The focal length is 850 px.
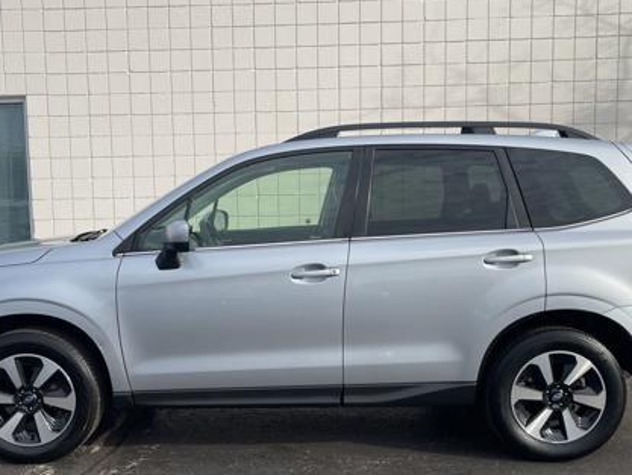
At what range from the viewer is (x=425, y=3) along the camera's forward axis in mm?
8855

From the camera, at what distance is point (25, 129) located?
9236 millimetres

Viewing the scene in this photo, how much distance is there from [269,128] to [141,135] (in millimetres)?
1342

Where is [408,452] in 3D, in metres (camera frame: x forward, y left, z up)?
(5.09, -0.56, -1.29)

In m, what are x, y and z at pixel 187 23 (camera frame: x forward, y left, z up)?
(8.93, 1.33, 2.21)

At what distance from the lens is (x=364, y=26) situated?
8.87 meters

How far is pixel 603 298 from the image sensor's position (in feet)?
15.5

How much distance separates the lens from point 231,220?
5009 millimetres

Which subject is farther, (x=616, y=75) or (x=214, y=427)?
(x=616, y=75)

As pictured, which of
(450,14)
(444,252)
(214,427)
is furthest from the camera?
(450,14)

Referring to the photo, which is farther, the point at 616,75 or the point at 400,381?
the point at 616,75

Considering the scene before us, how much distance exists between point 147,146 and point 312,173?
4.26 meters

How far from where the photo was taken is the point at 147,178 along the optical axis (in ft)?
29.6

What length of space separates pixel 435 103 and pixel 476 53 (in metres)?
0.64

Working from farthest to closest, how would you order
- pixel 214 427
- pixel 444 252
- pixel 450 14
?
pixel 450 14 > pixel 214 427 > pixel 444 252

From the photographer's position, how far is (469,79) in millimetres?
8881

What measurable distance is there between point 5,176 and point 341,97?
3761 mm

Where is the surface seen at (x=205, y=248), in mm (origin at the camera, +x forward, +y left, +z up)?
(4832, 628, -61)

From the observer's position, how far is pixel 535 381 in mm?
4823

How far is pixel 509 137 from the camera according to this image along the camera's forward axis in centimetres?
505

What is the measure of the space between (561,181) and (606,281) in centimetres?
63

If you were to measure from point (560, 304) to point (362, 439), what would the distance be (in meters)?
1.52
